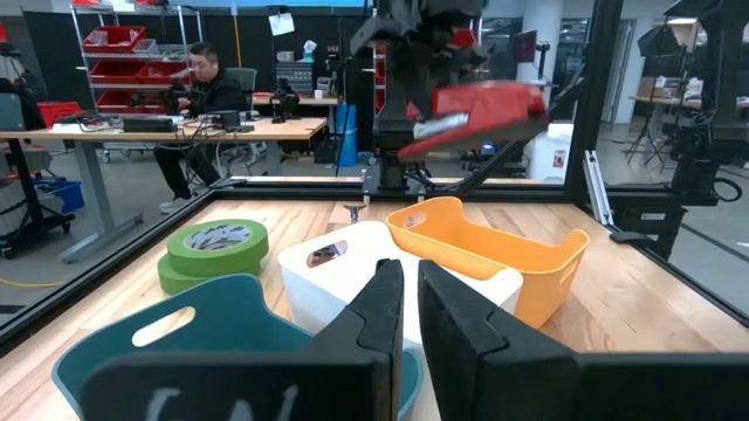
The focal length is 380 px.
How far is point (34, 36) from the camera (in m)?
4.200
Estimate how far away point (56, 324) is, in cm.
39.1
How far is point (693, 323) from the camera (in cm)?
39.7
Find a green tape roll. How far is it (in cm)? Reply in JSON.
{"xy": [217, 247], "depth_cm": 45.4}
